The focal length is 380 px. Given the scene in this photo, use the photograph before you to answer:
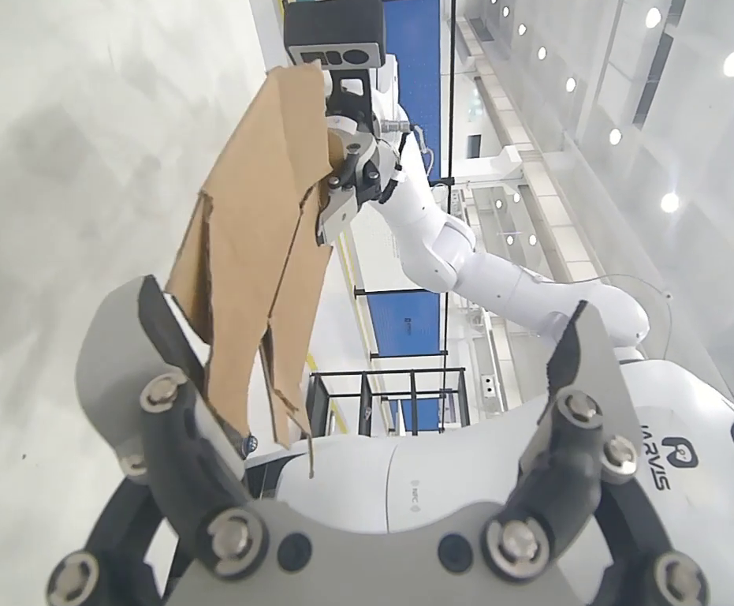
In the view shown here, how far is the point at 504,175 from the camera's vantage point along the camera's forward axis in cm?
619.0

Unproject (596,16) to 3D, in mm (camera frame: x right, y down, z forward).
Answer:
(2989, -3723, 4465)

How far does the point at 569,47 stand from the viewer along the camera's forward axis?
16.727 feet

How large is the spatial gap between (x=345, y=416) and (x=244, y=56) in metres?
3.154

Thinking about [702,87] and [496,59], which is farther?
[496,59]

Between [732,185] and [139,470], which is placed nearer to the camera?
[139,470]

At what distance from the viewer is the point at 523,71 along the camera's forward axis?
6.263 meters

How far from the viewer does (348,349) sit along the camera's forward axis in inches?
164.50

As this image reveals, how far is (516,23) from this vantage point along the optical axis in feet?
19.252

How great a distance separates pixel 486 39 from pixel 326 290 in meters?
6.386

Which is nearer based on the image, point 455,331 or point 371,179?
point 371,179

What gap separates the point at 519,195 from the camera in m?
6.291

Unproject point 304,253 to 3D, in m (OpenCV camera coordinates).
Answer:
(-0.039, -0.031, 0.238)

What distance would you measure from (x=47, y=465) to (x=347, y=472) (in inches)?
16.11

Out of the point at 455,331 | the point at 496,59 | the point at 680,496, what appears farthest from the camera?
the point at 496,59

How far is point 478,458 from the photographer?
0.493m

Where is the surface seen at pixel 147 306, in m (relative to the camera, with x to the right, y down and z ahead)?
(-0.057, 0.001, 0.099)

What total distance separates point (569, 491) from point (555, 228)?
6411 mm

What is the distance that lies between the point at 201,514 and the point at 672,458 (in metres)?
0.459

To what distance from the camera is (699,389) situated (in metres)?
0.428

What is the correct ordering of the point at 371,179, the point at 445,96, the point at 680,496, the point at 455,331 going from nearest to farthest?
1. the point at 371,179
2. the point at 680,496
3. the point at 445,96
4. the point at 455,331

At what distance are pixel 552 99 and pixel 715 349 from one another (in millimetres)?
4374

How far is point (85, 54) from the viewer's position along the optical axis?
235mm
